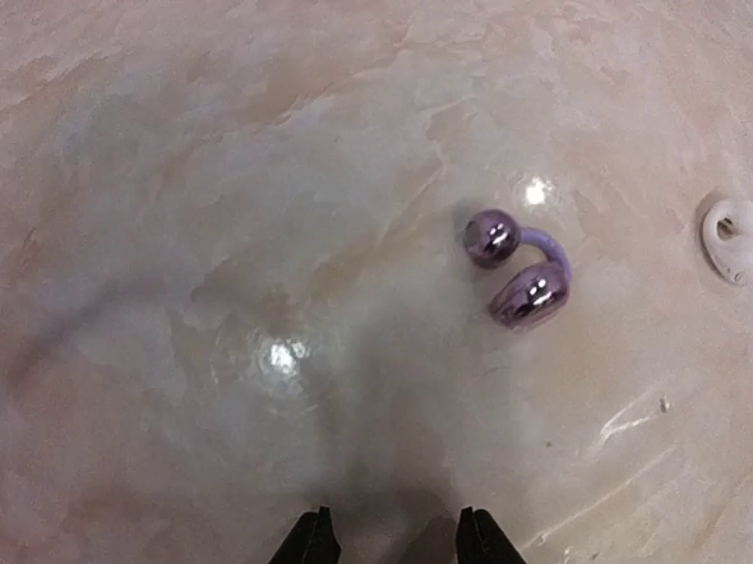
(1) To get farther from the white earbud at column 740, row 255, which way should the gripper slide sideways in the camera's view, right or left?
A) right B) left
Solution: B)
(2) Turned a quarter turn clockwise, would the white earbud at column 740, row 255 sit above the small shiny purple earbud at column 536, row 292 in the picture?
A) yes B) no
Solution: B)
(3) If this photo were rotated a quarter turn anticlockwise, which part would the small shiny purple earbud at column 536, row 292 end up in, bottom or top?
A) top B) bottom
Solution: A)
